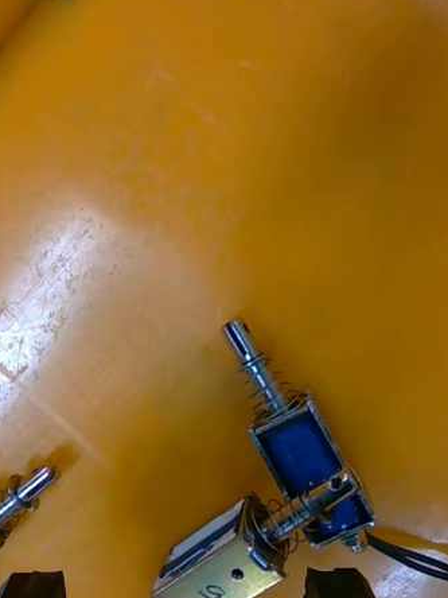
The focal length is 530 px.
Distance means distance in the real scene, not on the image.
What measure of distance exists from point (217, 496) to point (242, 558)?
0.022m

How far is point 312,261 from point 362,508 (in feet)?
0.180

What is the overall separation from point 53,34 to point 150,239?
0.049m

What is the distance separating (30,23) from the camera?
0.115m

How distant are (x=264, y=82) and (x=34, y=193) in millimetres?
56

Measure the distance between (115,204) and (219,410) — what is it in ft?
0.175

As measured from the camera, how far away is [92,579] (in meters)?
0.127

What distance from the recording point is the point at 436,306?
0.407 ft

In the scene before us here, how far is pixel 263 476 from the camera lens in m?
0.126

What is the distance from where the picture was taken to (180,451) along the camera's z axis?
125mm

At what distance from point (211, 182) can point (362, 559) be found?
0.322 feet

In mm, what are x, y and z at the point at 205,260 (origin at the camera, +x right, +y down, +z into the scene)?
(-4, -9, 122)

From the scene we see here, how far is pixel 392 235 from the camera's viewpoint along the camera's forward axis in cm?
12.3

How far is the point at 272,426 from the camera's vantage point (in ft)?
0.366

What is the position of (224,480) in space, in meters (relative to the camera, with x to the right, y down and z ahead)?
(0.000, 0.044, 0.126)

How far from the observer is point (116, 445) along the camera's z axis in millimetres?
124

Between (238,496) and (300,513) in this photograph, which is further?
(238,496)

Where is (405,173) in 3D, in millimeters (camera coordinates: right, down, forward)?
(40, -28, 122)

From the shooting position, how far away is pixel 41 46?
116mm
